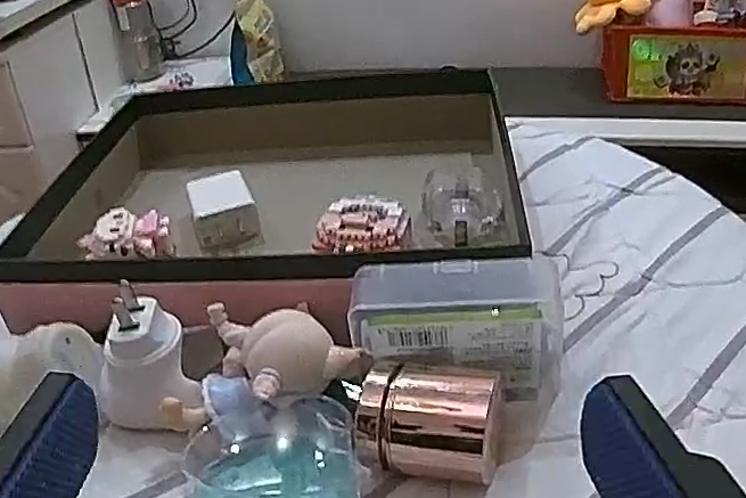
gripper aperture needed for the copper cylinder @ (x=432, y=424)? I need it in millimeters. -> about 55 mm
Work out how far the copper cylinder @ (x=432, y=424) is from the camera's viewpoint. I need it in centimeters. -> about 25.0 cm
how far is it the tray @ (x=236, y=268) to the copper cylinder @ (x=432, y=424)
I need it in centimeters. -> about 12.0 cm
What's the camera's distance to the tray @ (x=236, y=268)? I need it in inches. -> about 12.6 in
